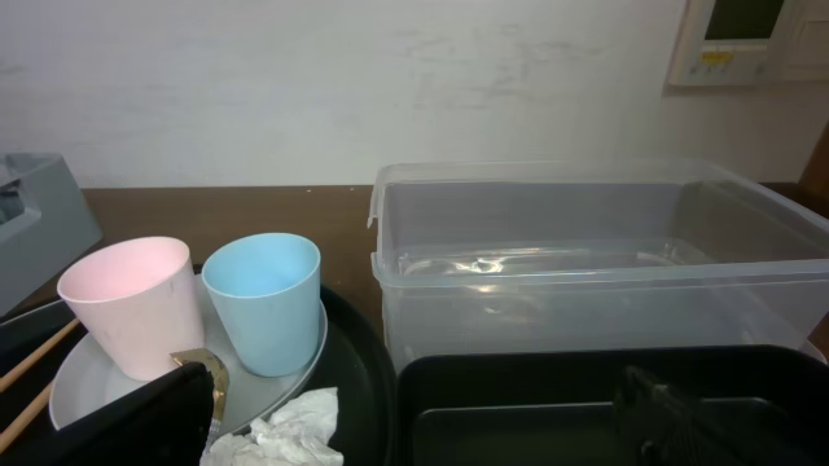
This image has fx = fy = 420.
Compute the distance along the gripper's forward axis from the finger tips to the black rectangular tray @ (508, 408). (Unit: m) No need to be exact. About 0.14 m, forward only.
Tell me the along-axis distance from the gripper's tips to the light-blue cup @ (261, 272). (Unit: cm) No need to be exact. Roughly 21 cm ahead of the tips.
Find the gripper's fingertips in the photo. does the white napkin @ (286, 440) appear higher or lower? In the photo, the white napkin @ (286, 440) appears lower than the gripper's fingertips.
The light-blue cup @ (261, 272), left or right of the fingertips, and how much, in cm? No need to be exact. Roughly 12 cm left for the light-blue cup @ (261, 272).
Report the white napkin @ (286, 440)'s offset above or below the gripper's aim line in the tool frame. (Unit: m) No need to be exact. In the gripper frame, the vertical correction needed to align with the white napkin @ (286, 440) is 0.13 m down.
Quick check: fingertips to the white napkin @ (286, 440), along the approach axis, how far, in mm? That'd be 91 mm.
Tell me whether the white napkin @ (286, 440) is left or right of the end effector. I'd say left.
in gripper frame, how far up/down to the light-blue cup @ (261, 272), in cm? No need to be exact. The gripper's vertical error to the light-blue cup @ (261, 272), expressed in its own frame, is 9 cm down.
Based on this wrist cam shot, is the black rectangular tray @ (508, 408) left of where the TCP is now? No
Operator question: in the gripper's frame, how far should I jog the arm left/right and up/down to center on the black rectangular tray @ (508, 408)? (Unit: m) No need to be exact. To center the black rectangular tray @ (508, 408) on the tool axis, the gripper moves 0.07 m right and 0.16 m down.
